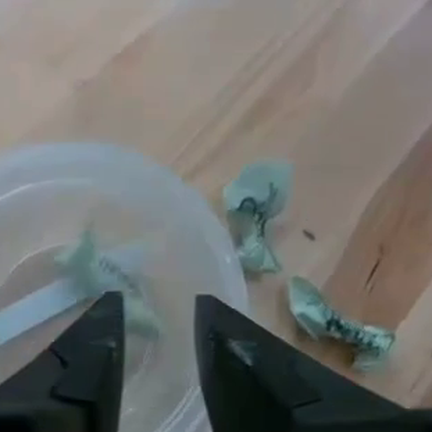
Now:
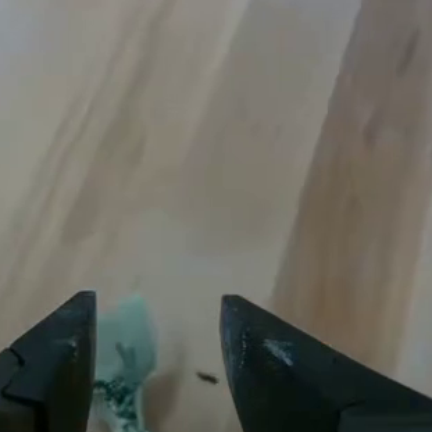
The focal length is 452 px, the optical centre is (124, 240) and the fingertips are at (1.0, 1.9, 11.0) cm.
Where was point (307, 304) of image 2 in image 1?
[389, 217]
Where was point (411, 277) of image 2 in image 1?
out of view
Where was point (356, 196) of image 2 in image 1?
out of view
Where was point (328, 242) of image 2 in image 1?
[417, 186]
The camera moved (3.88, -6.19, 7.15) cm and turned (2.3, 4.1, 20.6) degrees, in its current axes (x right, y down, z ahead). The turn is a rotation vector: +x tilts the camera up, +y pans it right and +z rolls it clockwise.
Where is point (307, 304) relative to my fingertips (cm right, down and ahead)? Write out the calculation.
Same point in image 1: (389, 217)
Lens distortion: small
With the camera's turn undone = (389, 217) rotated by (-2.3, -4.1, -20.6) degrees = (326, 153)
Disparity in y = 153 - 304 = -151 px
Pixels from centre = 153 - 240 = -87 px
Depth = (focal length * move down - pixels from centre * move ahead) / disparity = (452 * (-6.19) - (-87) * 7.15) / (-151) = (-2797.88 - (-622.05)) / (-151) = -2175.83 / (-151) = 14.4 cm
Right of the camera = (x - centre x) * depth / focal length = (307 - 124) * 14.4 / 452 = 5.8 cm
Down from the camera = (y - centre y) * depth / focal length = (304 - 240) * 14.4 / 452 = 2.0 cm
From the fingertips = (right, down, depth) - fingertips = (5.8, 2.0, 14.4) - (1.0, 1.9, 11.0) = (4.8, 0.1, 3.4) cm
Is that point where the fingertips would close? no
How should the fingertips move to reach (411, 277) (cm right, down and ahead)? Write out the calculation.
Same point in image 1: out of view, so can't triangulate
Depth by eye ≈ 15.0 cm
Right of the camera ≈ 9.7 cm
Down from the camera ≈ 1.2 cm
From the fingertips = (right, down, depth) - fingertips = (9.7, 1.2, 15.0) - (1.0, 1.9, 11.0) = (8.7, -0.7, 4.0) cm
Is that point where the fingertips would close? no
